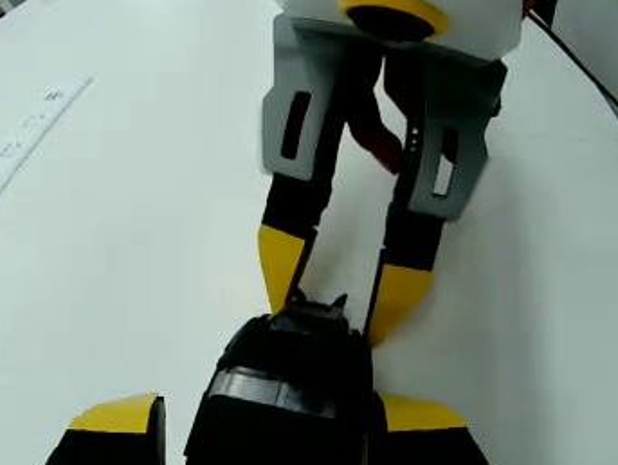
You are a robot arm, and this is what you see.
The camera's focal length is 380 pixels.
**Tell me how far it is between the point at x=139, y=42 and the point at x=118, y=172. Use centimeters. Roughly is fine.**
23 cm

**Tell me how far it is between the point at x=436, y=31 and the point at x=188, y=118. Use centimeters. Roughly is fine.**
24 cm

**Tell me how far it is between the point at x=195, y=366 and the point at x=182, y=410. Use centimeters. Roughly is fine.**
2 cm

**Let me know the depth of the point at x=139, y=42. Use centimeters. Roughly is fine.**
38 cm

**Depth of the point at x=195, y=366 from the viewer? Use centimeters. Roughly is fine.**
17 cm

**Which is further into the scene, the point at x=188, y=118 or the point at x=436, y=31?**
the point at x=188, y=118

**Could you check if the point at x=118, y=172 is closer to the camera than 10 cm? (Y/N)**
N

